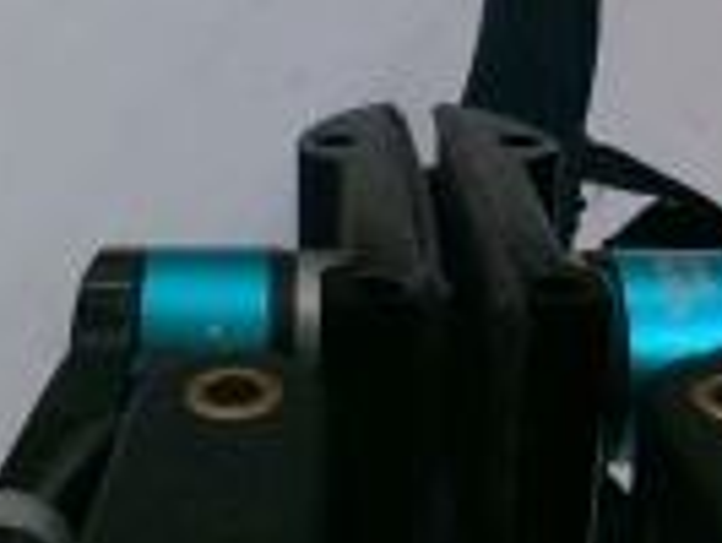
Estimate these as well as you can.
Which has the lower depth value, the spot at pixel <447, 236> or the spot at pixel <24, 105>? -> spot at pixel <447, 236>
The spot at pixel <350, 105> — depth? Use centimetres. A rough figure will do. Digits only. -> 28
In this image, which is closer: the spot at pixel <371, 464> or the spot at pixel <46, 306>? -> spot at pixel <371, 464>
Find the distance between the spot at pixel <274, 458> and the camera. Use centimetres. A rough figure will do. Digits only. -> 7
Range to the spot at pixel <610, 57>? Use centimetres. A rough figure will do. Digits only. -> 29
